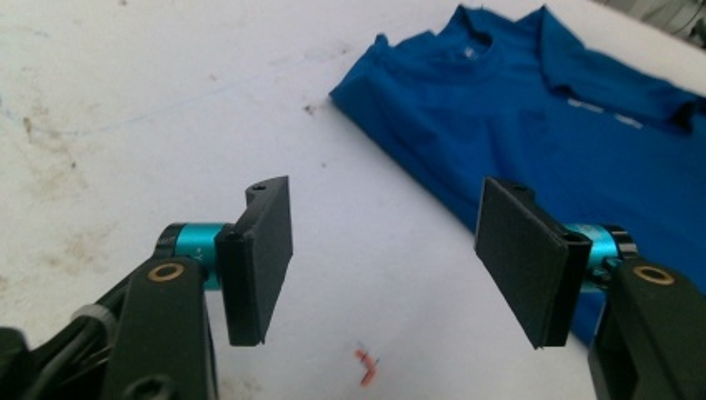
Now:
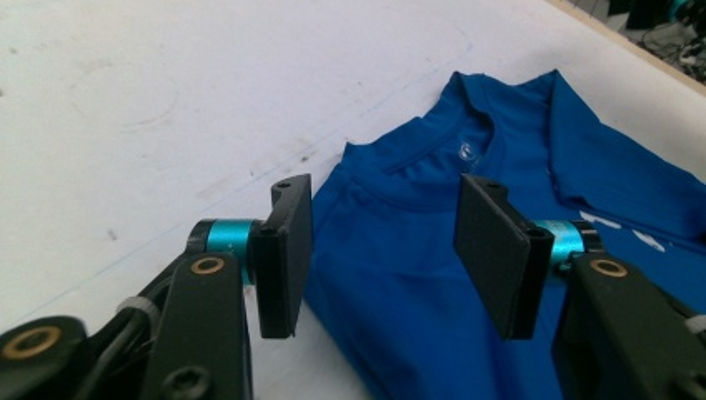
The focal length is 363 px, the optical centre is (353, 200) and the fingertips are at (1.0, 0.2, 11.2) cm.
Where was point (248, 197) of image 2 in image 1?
[305, 69]
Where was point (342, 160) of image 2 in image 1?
[374, 44]
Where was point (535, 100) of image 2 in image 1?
[527, 29]
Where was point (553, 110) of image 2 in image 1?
[543, 36]
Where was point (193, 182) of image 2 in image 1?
[264, 57]
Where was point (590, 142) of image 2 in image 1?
[576, 58]
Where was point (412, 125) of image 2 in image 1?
[427, 36]
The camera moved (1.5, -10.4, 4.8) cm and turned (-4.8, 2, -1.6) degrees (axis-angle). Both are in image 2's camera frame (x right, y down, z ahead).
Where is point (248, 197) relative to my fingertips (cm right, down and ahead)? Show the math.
Match in image 1: (305, 69)
Lens distortion: small
With the camera's turn undone = (305, 69) rotated by (4.8, -2, 1.6) degrees = (294, 31)
Shift in y = 31 - 197 = -166 px
Pixels from centre = 31 - 200 = -169 px
Depth = (focal length · move down - pixels from centre · move ahead) / shift = (363 · (-10.4) - (-169) · 4.8) / (-166) = (-3775.2 - (-811.2)) / (-166) = -2964 / (-166) = 17.9 cm
Right of the camera = (x - centre x) · depth / focal length = (248 - 353) · 17.9 / 363 = -5.2 cm
Down from the camera = (y - centre y) · depth / focal length = (197 - 200) · 17.9 / 363 = -0.1 cm
From the fingertips = (right, down, depth) - fingertips = (-5.2, -0.1, 17.9) - (1.0, 0.2, 11.2) = (-6.2, -0.3, 6.7) cm
Between the fingers? no
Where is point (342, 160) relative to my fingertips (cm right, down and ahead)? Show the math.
Match in image 1: (374, 44)
Lens distortion: small
With the camera's turn undone = (374, 44) rotated by (4.8, -2, 1.6) degrees = (367, 7)
Shift in y = 7 - 160 = -153 px
Pixels from centre = 7 - 200 = -193 px
Depth = (focal length · move down - pixels from centre · move ahead) / shift = (363 · (-10.4) - (-193) · 4.8) / (-153) = (-3775.2 - (-926.4)) / (-153) = -2848.8 / (-153) = 18.6 cm
Right of the camera = (x - centre x) · depth / focal length = (342 - 353) · 18.6 / 363 = -0.6 cm
Down from the camera = (y - centre y) · depth / focal length = (160 - 200) · 18.6 / 363 = -2.0 cm
From the fingertips = (right, down, depth) - fingertips = (-0.6, -2.0, 18.6) - (1.0, 0.2, 11.2) = (-1.6, -2.2, 7.4) cm
Between the fingers? no
